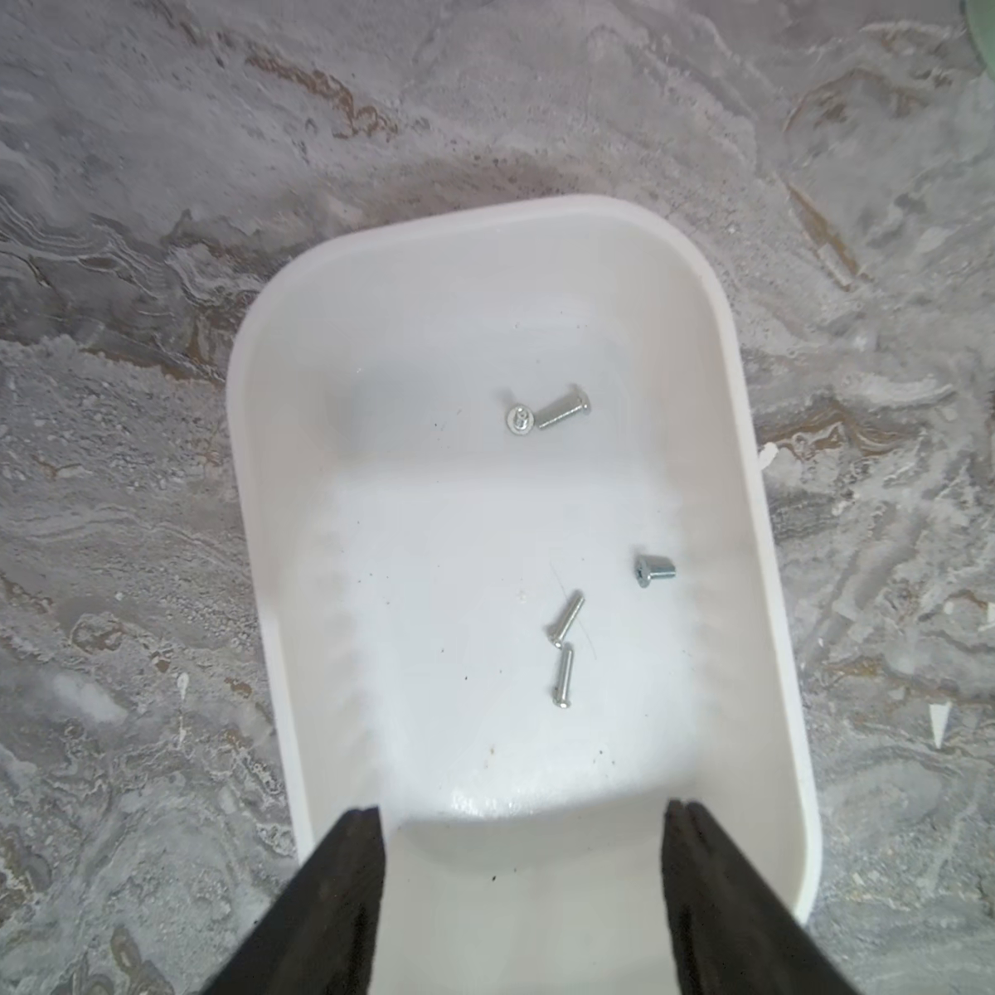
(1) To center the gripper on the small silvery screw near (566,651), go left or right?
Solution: right
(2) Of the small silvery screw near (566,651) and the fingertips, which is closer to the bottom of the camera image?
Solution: the fingertips
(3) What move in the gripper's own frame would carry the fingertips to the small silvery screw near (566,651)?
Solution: right by 0.7 inches, down by 2.6 inches, forward by 4.7 inches
